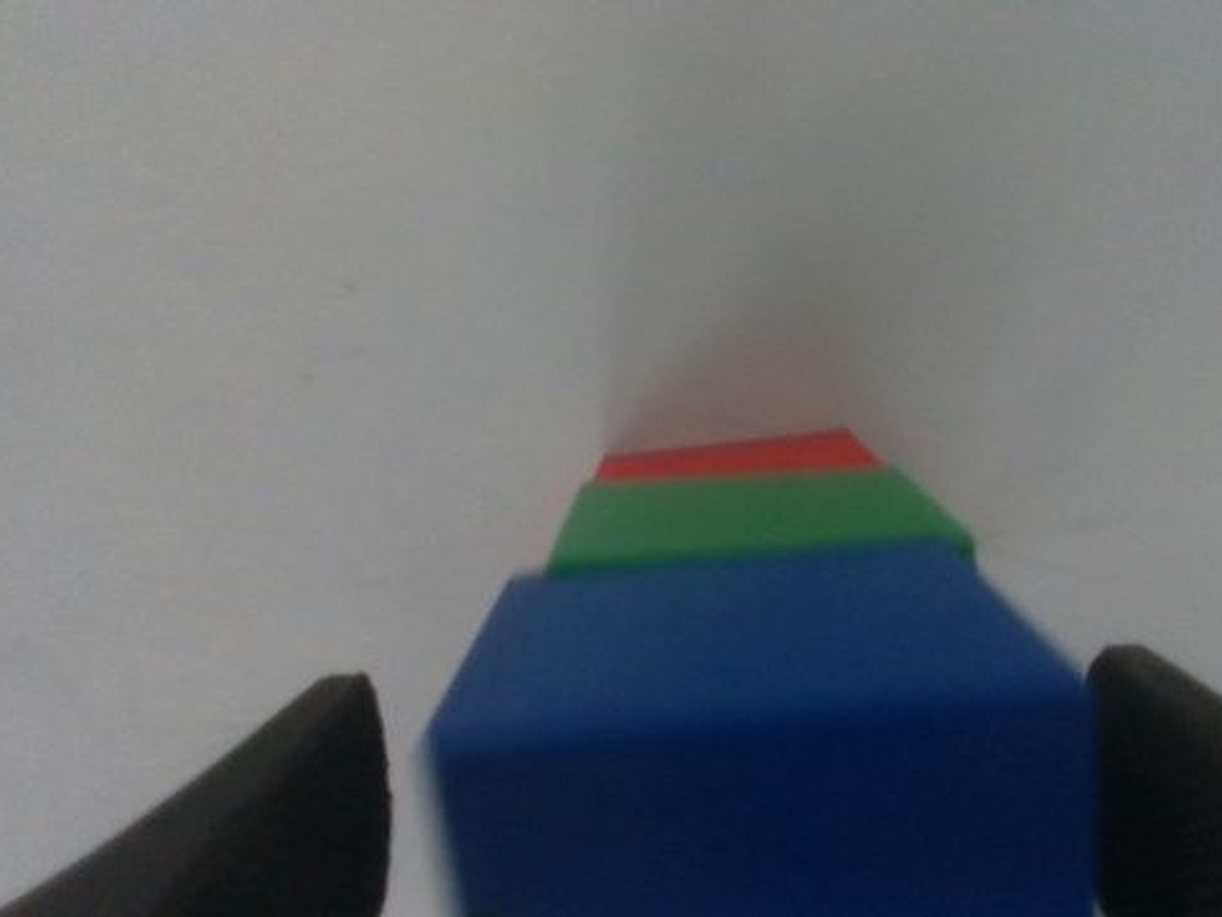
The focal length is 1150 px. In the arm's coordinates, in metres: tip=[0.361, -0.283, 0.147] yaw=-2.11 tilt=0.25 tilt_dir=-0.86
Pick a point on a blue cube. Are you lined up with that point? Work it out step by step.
Blue cube: pixel (752, 737)
Spot straight below the gripper: (740, 751)
Error right in the image ≈ 0.002 m
Error up in the image ≈ 0.001 m
Image right, in the arm's axes = (cos(yaw), sin(yaw)) = (cos(-2.11), sin(-2.11)) = (-0.513, -0.858)
Image up, in the arm's axes = (-sin(yaw), cos(yaw)) = (0.858, -0.513)
Move = error right × image right + error up × image up = 0.002 × (-0.513, -0.858) + 0.001 × (0.858, -0.513) = (0.000, -0.002) m
Goal = tip + move = (0.361, -0.283) + (0.000, -0.002) = (0.361, -0.285) m
Length of the move = √(0.000² + (-0.002)²) = 0.002 m
Lined up (within 0.02 m)? 0.002 < 0.02, so yes
